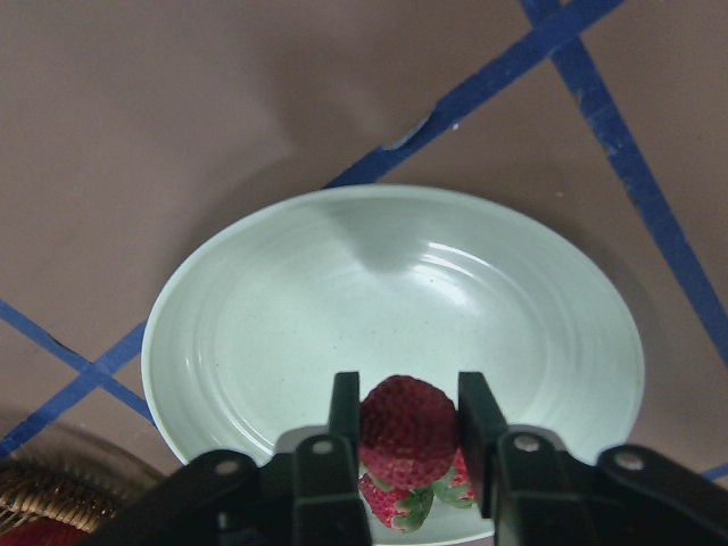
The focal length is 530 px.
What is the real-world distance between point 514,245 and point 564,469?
94 mm

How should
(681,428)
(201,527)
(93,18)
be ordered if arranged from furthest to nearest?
(681,428), (93,18), (201,527)

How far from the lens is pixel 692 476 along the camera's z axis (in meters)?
0.098

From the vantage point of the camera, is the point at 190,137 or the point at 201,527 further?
the point at 190,137

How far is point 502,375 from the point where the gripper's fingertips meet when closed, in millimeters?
82

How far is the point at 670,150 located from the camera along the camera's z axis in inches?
6.95

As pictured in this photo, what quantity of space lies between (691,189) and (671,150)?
0.058 feet

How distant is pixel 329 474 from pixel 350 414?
0.028 metres

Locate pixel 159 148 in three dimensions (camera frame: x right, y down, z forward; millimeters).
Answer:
(-73, -42, 183)

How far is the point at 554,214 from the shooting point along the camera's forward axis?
0.191 meters

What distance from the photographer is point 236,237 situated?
0.177 metres

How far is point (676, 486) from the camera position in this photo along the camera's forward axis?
9.5cm

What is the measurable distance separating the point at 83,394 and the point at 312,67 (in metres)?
0.190

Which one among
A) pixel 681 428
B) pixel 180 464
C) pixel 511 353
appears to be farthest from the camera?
pixel 180 464

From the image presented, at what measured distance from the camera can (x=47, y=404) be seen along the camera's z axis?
0.257 m

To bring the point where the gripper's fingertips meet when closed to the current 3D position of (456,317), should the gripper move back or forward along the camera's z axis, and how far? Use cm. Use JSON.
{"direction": "forward", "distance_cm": 5.3}

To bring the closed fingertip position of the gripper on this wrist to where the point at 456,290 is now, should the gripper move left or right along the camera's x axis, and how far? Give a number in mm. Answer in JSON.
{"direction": "right", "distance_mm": 21}

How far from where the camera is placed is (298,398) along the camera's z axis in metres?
0.241

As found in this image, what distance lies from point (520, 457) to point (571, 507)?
0.90 inches

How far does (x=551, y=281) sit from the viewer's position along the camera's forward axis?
0.631 feet

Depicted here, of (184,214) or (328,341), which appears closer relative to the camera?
(184,214)

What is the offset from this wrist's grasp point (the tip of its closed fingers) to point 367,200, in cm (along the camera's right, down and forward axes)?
(-1.3, -6.1, 0.9)

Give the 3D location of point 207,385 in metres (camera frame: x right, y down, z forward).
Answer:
(-0.071, 0.049, 0.230)

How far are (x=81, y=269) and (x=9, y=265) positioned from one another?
30mm

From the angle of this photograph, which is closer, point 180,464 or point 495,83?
point 495,83

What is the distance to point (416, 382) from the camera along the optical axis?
0.497 ft

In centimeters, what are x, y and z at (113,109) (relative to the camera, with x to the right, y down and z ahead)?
(-8.6, -5.4, 17.6)
